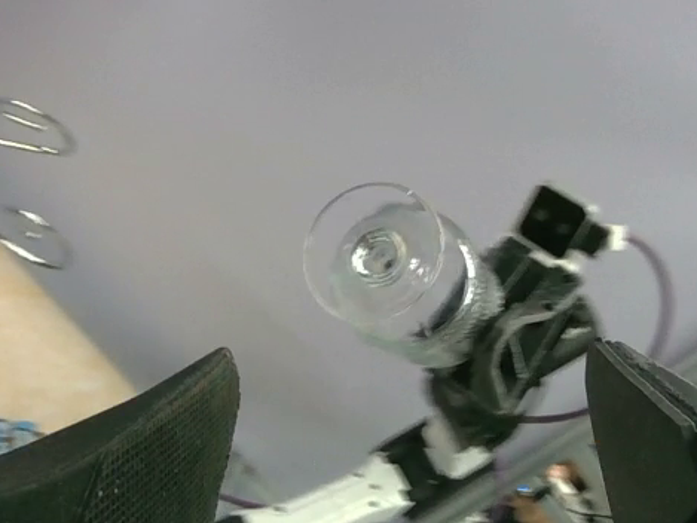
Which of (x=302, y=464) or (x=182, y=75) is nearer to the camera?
(x=182, y=75)

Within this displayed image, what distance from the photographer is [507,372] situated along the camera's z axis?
1.211ft

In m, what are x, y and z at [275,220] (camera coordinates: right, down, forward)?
(-0.091, -0.052, 0.848)

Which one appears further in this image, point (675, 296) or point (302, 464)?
point (302, 464)

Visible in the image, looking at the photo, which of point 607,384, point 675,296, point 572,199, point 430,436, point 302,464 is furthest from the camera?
point 302,464

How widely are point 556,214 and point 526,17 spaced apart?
1.329 feet

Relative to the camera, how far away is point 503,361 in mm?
364

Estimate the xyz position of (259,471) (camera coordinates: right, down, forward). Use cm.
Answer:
(-12.7, 30.7, 94.8)

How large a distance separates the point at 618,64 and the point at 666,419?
28.95 inches

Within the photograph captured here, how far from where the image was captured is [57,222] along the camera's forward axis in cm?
89.9

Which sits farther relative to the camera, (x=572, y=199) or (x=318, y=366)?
(x=318, y=366)

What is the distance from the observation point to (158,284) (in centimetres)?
89.8

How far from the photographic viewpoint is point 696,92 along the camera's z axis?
0.720 metres

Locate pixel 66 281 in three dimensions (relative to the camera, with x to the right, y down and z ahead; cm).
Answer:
(-36.4, 2.7, 87.8)

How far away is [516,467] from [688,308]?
31.3 centimetres

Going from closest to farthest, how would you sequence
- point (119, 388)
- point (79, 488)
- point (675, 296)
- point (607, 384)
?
point (79, 488) < point (607, 384) < point (675, 296) < point (119, 388)

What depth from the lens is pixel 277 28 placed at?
2.586 ft

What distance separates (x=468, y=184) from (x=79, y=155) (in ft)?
1.649

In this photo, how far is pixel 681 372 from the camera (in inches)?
31.20

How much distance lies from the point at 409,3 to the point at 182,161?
0.345m

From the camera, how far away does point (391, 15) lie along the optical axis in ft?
2.499

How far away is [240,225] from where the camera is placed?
858 mm

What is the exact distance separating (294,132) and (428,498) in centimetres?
46.4
